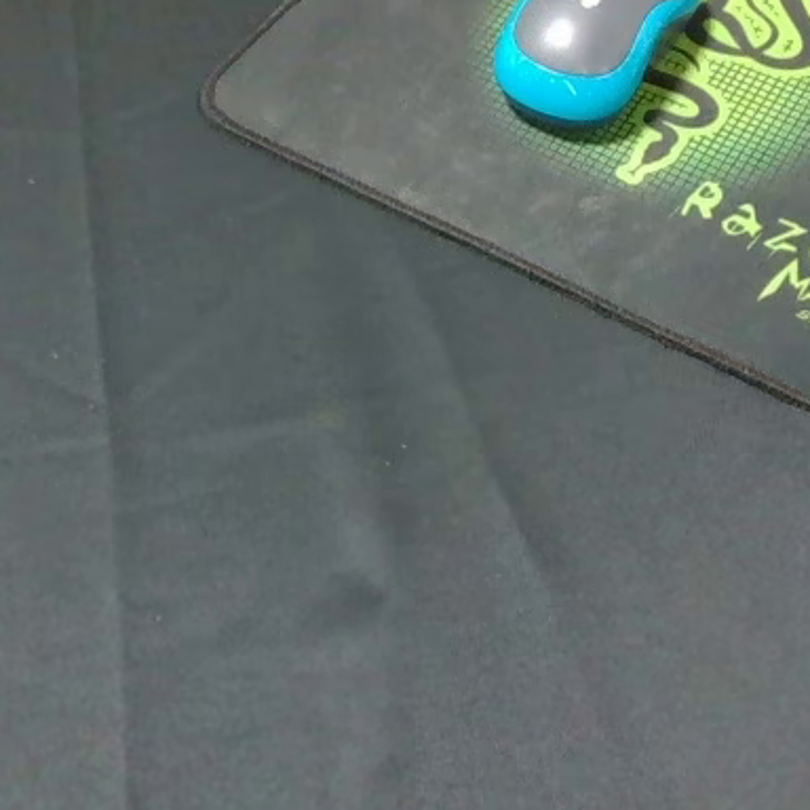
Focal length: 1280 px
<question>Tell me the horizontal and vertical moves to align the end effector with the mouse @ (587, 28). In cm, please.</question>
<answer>right by 5.5 cm / up by 2.8 cm</answer>
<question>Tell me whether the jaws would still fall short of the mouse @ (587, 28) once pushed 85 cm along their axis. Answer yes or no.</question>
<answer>no</answer>
